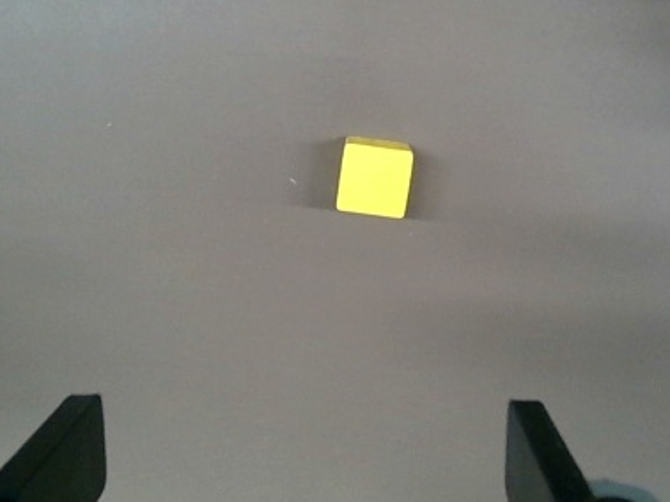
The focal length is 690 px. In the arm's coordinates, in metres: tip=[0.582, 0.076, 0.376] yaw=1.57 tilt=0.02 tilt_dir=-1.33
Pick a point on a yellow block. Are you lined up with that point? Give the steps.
Yellow block: pixel (374, 183)
Spot straight below the gripper: (349, 193)
Error right in the picture ≈ 0.019 m
Error up in the picture ≈ 0.007 m
Picture right, in the arm's axes = (cos(yaw), sin(yaw)) = (cos(1.57), sin(1.57)) = (0.001, 1.000)
Picture up, in the arm's axes = (-sin(yaw), cos(yaw)) = (-1.000, 0.001)
Move = error right × picture right + error up × picture up = 0.019 × (0.001, 1.000) + 0.007 × (-1.000, 0.001) = (-0.007, 0.019) m
Goal = tip + move = (0.582, 0.076) + (-0.007, 0.019) = (0.575, 0.095) m
Length of the move = √((-0.007)² + 0.019²) = 0.02025 m
Lined up (within 0.02 m)? 0.02025 ≥ 0.02, so no
